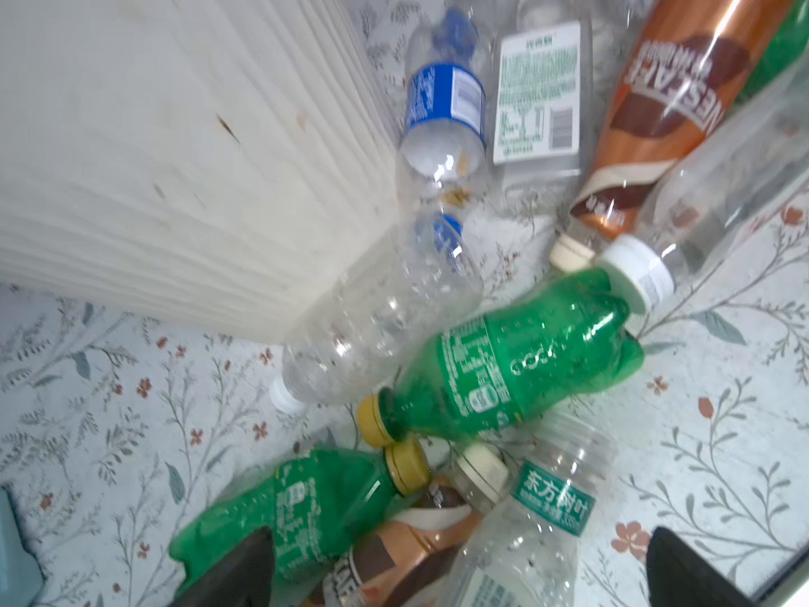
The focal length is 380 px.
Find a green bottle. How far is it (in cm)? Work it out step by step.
Pixel: (328, 493)
Edge pixels: (273, 475), (327, 566)
Size in pixels = √((327 − 273)² + (566 − 475)²) = 106 px
Actual size ≈ 6.4 cm
Distance from the camera = focal length × actual size ÷ size in pixels = 380 × 6.4 ÷ 106 = 22.9 cm
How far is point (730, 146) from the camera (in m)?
0.178
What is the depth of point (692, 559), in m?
0.081
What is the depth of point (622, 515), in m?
0.210
